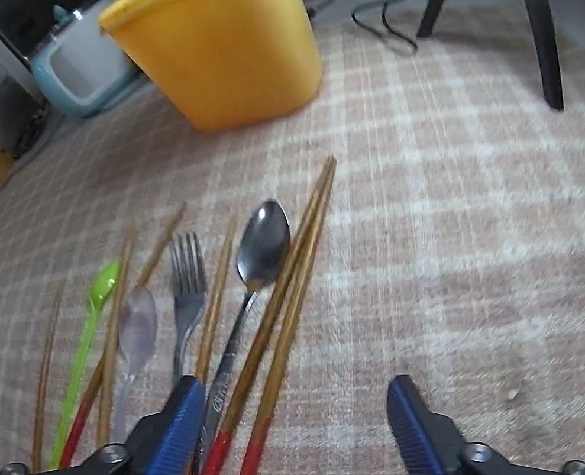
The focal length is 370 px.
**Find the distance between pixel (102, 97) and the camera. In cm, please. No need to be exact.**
47 centimeters.

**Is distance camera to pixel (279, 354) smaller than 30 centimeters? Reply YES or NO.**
YES.

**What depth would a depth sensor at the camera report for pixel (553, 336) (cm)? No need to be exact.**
13 centimeters.

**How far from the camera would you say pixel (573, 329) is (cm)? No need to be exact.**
13 centimeters.

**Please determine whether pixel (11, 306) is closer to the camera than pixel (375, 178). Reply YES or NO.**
NO.

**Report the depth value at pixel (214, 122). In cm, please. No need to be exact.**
30 centimeters.

